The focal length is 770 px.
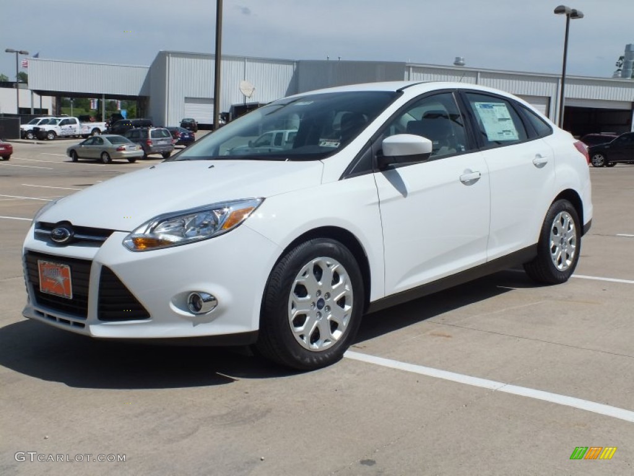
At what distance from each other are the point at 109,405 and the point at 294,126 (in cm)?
232

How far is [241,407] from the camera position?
3.93 meters

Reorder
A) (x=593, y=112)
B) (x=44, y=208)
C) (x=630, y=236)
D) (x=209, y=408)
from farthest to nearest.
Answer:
(x=593, y=112) → (x=630, y=236) → (x=44, y=208) → (x=209, y=408)

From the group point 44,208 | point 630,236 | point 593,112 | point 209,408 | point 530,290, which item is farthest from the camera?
point 593,112

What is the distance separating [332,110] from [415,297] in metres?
1.41

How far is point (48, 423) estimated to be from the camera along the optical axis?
3.75 m

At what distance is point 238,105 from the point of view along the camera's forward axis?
50938 mm

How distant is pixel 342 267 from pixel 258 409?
40.8 inches

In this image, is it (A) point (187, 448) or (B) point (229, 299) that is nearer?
(A) point (187, 448)

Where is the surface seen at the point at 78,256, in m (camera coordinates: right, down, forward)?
(-1.29, 0.10, 4.16)

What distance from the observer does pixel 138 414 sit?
3855mm

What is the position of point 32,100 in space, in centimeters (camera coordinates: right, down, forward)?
(-2586, -1252, 6969)

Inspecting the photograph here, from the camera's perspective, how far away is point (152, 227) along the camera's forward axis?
4.07 meters

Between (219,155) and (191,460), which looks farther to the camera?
(219,155)

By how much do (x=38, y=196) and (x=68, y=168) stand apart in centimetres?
1512

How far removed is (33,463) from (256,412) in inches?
42.4

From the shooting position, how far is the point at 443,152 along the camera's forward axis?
5402mm

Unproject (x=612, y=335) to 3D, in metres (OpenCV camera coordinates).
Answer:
(2.01, 0.66, 5.21)

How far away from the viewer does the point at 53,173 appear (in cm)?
2938

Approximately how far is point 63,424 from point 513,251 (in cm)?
368

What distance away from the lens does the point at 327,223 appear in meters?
4.43

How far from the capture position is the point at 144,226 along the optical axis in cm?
408

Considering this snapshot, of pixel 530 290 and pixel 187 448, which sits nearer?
pixel 187 448
